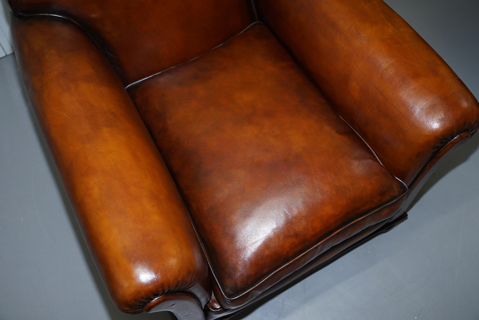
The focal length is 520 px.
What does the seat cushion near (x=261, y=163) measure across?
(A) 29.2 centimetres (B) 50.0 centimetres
B
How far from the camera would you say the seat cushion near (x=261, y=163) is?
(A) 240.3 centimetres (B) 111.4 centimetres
B
